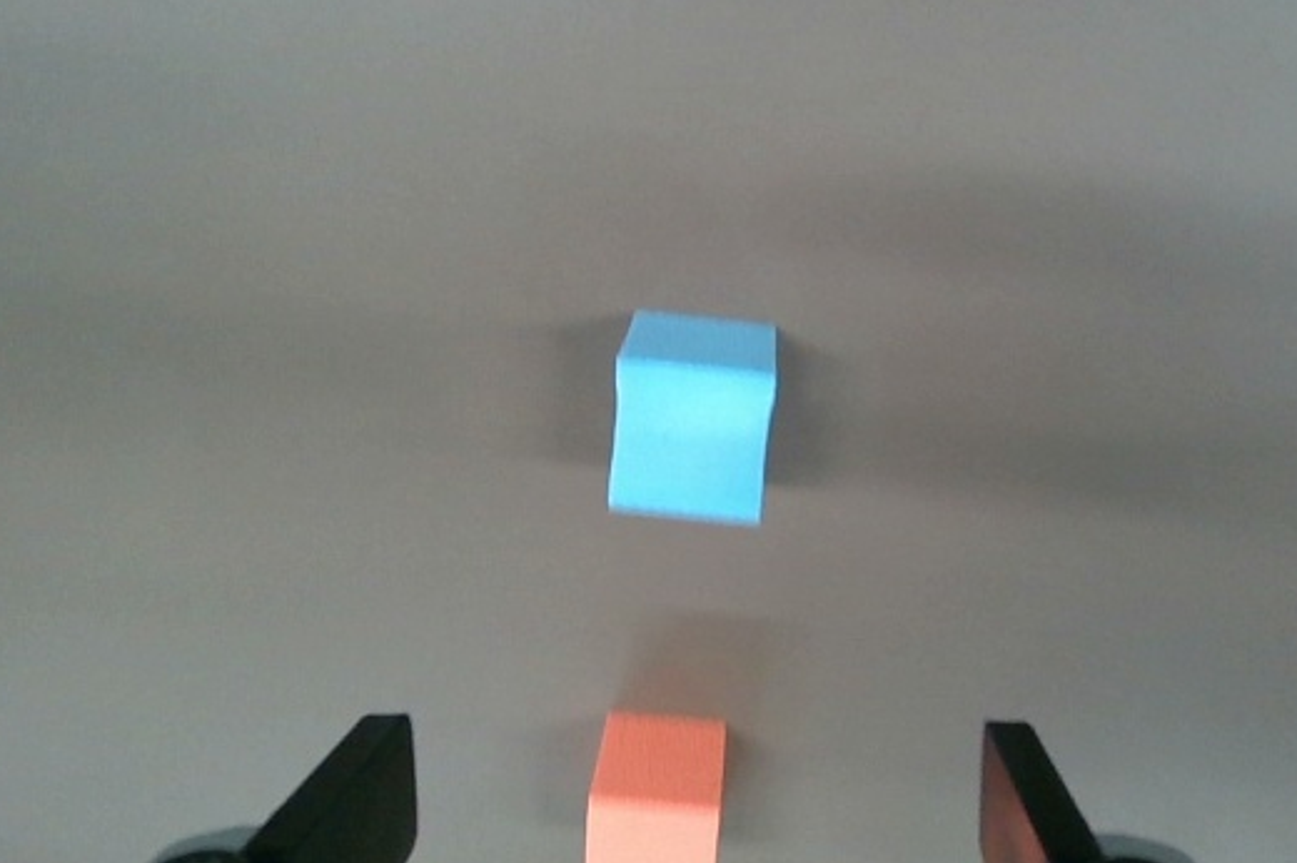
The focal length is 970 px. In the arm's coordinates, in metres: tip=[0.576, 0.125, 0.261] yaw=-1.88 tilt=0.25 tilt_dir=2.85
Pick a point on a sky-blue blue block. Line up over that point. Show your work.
Sky-blue blue block: at (697, 375)
Going straight down, the gripper lands at: (737, 309)
Offset right in the image ≈ -0.014 m
Offset up in the image ≈ -0.009 m
Image right, in the arm's axes = (cos(yaw), sin(yaw)) = (cos(-1.88), sin(-1.88)) = (-0.304, -0.953)
Image up, in the arm's axes = (-sin(yaw), cos(yaw)) = (0.953, -0.304)
Move = offset right · image right + offset up · image up = -0.014 · (-0.304, -0.953) + (-0.009) · (0.953, -0.304) = (-0.004, 0.016) m
New position = tip + move = (0.576, 0.125) + (-0.004, 0.016) = (0.572, 0.141) m
Distance to move = √((-0.004)² + 0.016²) = 0.016 m
Lined up already (within 0.02 m)? 0.016 < 0.02, so yes
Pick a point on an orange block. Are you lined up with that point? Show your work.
Orange block: at (657, 774)
Going straight down, the gripper lands at: (737, 309)
Offset right in the image ≈ -0.041 m
Offset up in the image ≈ -0.218 m
Image right, in the arm's axes = (cos(yaw), sin(yaw)) = (cos(-1.88), sin(-1.88)) = (-0.304, -0.953)
Image up, in the arm's axes = (-sin(yaw), cos(yaw)) = (0.953, -0.304)
Move = offset right · image right + offset up · image up = -0.041 · (-0.304, -0.953) + (-0.218) · (0.953, -0.304) = (-0.195, 0.105) m
New position = tip + move = (0.576, 0.125) + (-0.195, 0.105) = (0.381, 0.230) m
Distance to move = √((-0.195)² + 0.105²) = 0.221 m
Lined up (within 0.02 m)? 0.221 ≥ 0.02, so no
